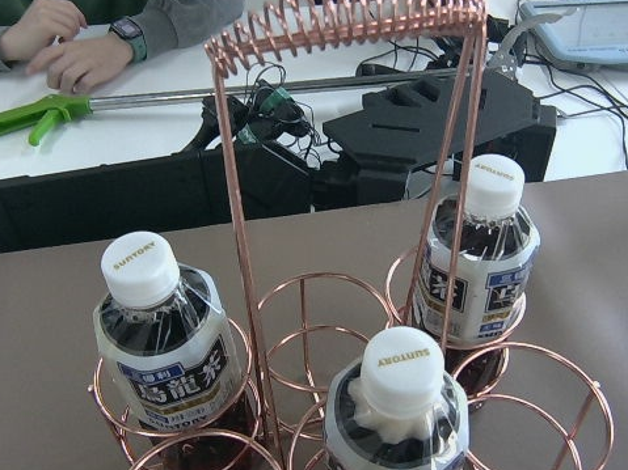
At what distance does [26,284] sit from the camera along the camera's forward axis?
0.50 meters

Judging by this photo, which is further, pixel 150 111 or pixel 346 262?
pixel 150 111

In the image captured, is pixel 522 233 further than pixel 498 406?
No

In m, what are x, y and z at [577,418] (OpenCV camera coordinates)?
(0.186, 0.130, 0.422)

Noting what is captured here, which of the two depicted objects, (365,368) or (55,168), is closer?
(365,368)

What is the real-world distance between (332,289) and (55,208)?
0.881 ft

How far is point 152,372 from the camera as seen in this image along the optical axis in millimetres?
298

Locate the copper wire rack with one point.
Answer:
(344, 9)

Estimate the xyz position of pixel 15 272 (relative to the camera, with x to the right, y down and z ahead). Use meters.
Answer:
(-0.246, 0.032, 0.511)

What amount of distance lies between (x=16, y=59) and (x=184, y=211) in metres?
0.48

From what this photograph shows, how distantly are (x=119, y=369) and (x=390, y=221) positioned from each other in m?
0.31

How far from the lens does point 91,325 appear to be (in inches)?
18.78

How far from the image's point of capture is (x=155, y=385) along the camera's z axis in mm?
306

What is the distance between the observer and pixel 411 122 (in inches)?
24.23

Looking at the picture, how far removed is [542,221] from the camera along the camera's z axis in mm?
553

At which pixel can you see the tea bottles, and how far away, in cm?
[396, 454], 25.6 cm

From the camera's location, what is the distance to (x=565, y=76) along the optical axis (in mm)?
903

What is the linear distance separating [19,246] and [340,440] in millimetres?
428

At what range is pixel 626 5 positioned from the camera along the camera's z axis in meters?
0.98
